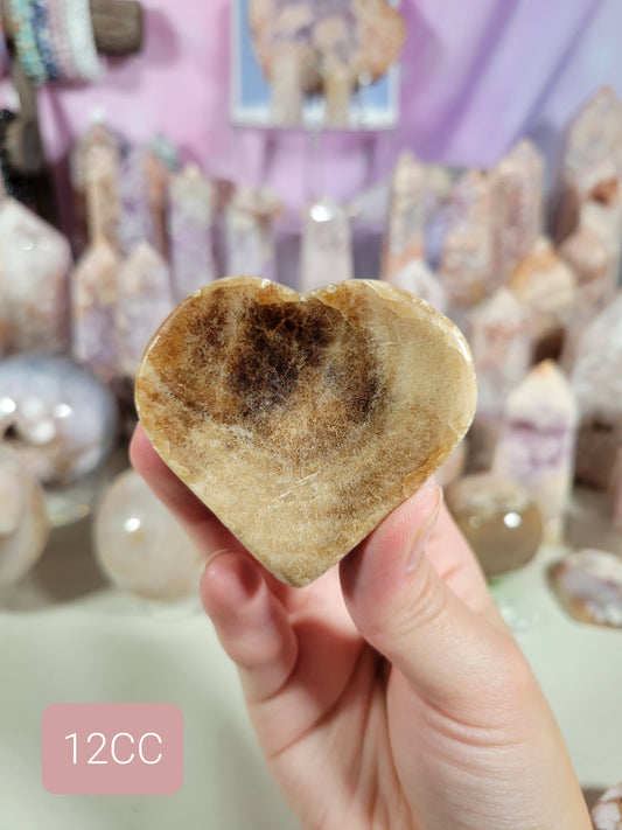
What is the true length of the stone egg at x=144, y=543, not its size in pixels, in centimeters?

Roughly 4.8cm at its longest.

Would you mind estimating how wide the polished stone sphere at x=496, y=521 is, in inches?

My estimate is 1.6in.

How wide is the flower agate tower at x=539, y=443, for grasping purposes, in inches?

Maybe 1.2in.

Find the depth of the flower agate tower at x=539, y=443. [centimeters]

About 44.0cm.

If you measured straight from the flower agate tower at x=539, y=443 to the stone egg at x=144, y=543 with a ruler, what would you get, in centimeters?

About 16.6cm apart.

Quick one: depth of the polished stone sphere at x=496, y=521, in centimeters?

It's 40.4cm away.

